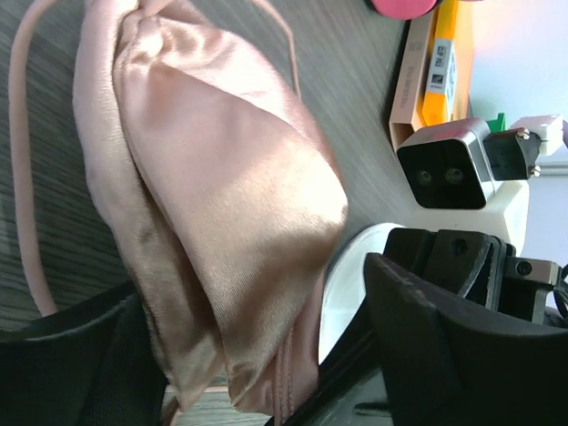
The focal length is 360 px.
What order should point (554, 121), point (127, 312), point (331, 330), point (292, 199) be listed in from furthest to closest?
1. point (331, 330)
2. point (554, 121)
3. point (292, 199)
4. point (127, 312)

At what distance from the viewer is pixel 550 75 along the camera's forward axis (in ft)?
2.059

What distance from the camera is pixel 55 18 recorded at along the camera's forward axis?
0.120 meters

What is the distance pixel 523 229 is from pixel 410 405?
0.419ft

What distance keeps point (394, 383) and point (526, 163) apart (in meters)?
0.121

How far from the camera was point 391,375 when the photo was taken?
0.367 ft

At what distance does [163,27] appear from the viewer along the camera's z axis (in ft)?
0.331

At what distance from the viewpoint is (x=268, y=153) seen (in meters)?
0.107

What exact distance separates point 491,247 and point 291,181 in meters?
0.096

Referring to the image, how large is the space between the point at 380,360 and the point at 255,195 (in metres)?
0.073

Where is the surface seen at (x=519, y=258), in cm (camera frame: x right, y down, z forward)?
(10.0, 2.0, 15.0)

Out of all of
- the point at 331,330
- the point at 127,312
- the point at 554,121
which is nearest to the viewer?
the point at 127,312

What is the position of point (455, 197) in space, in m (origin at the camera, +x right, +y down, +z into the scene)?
(0.089, -0.008, 0.185)

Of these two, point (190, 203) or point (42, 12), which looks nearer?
point (190, 203)

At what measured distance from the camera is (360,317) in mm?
154

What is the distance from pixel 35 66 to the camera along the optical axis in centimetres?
11.6

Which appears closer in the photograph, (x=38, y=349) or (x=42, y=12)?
(x=38, y=349)

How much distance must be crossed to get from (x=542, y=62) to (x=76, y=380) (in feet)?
2.578

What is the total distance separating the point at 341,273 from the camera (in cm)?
28.2

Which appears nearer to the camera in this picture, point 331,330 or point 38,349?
point 38,349

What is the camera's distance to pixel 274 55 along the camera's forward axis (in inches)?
8.45

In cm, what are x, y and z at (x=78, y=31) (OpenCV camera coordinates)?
(-7.3, -6.4, 12.6)

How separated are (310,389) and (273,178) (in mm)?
77
